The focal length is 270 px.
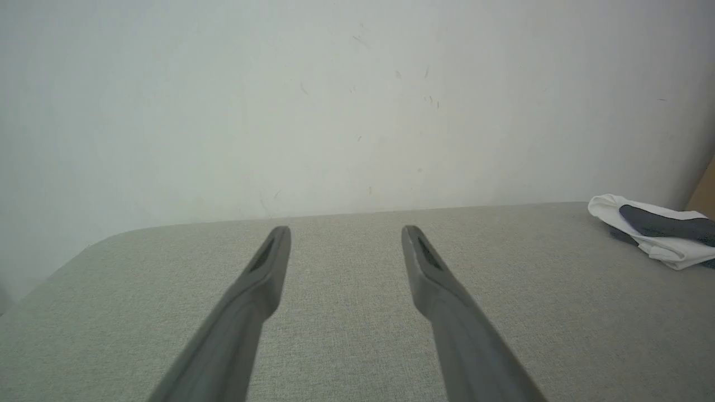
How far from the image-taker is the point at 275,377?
22.5 centimetres

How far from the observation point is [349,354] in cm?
24.2

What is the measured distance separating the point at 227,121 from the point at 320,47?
0.245m

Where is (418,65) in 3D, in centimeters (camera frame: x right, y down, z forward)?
(13.4, -27.5, 58.1)

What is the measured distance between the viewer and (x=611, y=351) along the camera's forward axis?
9.50 inches

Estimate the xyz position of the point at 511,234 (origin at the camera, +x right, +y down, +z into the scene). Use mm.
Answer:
(247, 63, 433)

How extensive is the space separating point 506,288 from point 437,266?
0.933 feet

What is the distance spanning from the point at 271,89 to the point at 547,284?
565 millimetres

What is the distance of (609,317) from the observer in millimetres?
275

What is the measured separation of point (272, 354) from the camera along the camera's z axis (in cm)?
24.2

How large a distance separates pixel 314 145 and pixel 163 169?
33.3cm

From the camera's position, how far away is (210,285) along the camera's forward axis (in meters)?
0.328

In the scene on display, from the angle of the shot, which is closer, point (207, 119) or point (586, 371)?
point (586, 371)

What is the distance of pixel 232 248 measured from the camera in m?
0.412

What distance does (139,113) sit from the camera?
0.541 metres

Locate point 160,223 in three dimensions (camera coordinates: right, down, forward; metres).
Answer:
(-0.461, 0.068, 0.642)

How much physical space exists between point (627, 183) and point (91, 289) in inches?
49.17

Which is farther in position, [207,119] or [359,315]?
[207,119]

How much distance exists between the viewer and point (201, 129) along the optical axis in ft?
1.873

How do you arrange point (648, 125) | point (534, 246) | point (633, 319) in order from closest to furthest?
point (633, 319)
point (534, 246)
point (648, 125)

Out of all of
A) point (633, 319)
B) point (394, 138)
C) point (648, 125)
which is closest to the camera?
point (633, 319)

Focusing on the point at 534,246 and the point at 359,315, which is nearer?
the point at 359,315

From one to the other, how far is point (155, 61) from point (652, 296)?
2.775ft
